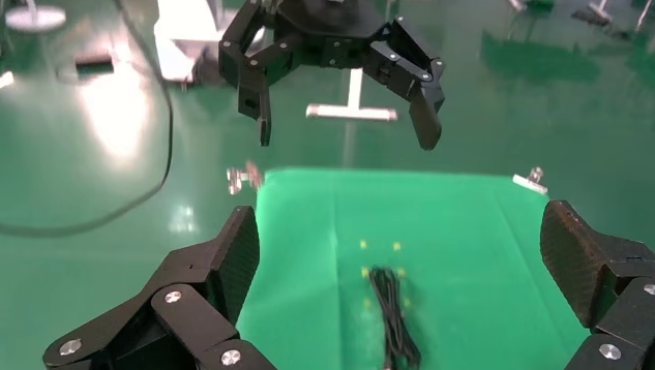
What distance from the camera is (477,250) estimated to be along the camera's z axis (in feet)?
2.603

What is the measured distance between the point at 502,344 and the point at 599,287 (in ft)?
2.001

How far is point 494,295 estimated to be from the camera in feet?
2.350

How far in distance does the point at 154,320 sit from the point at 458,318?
0.647 metres

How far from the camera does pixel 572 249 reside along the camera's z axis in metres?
0.121

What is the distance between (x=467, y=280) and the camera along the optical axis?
73.8cm

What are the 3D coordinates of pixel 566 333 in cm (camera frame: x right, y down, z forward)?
(37.1, 23.1, 66.3)

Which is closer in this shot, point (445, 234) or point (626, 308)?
point (626, 308)

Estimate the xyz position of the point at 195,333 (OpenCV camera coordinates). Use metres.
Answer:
(-0.026, 0.029, 0.091)

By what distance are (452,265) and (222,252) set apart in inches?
27.51

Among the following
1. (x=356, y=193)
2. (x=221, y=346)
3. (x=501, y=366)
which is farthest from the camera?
(x=356, y=193)

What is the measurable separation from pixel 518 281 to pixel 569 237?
0.687 meters

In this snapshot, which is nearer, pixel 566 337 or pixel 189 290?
pixel 189 290

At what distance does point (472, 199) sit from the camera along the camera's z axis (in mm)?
904

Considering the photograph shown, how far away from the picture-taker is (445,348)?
636 mm

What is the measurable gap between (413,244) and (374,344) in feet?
0.717

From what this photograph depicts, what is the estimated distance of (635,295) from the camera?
3.53 inches

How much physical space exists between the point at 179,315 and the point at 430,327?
62.8cm

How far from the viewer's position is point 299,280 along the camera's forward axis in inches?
28.48

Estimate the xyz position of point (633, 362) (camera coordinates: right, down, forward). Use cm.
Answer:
(5.3, 3.1, 7.2)

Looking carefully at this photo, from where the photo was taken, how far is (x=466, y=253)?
786 mm

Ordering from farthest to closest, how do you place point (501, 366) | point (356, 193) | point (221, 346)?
point (356, 193), point (501, 366), point (221, 346)

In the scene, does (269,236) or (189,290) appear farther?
(269,236)
